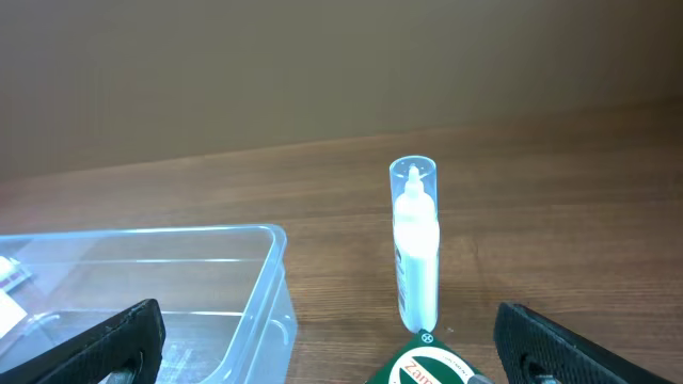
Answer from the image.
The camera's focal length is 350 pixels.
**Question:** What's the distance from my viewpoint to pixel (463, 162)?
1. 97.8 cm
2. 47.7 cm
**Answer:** 2

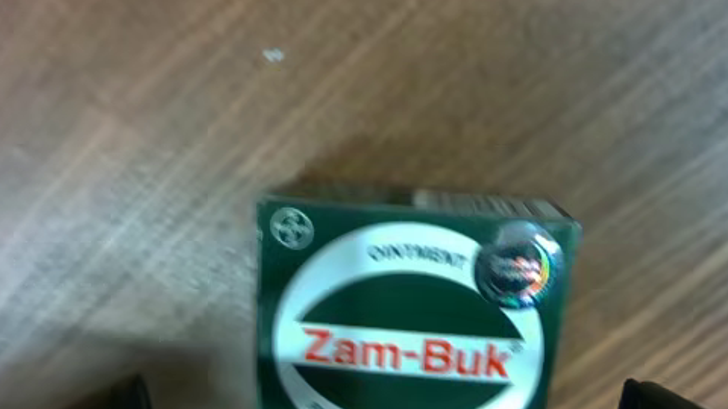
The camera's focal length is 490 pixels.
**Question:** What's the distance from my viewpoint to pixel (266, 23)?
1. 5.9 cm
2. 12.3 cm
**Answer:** 2

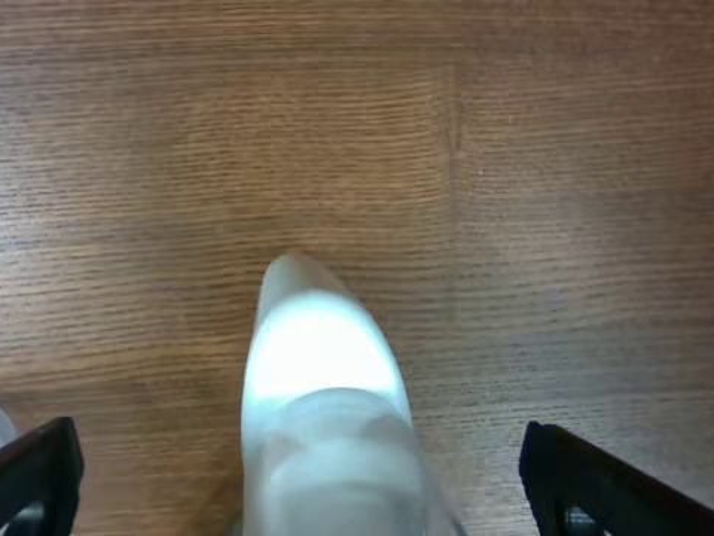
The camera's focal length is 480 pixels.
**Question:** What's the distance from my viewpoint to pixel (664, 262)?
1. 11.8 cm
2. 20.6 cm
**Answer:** 2

